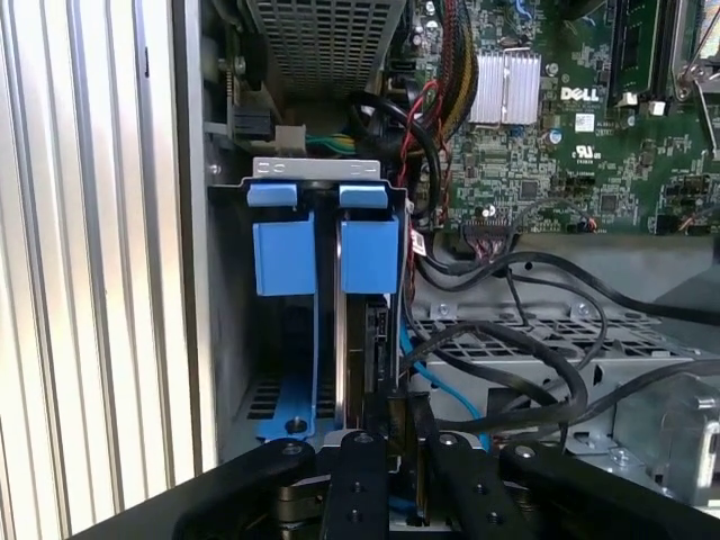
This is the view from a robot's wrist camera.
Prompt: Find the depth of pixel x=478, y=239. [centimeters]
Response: 29.8

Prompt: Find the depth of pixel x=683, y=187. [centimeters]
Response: 30.8

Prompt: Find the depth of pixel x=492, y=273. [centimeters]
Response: 30.1

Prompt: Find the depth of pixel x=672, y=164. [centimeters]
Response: 30.7

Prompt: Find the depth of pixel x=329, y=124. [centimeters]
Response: 27.7

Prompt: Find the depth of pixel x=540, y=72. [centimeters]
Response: 28.7

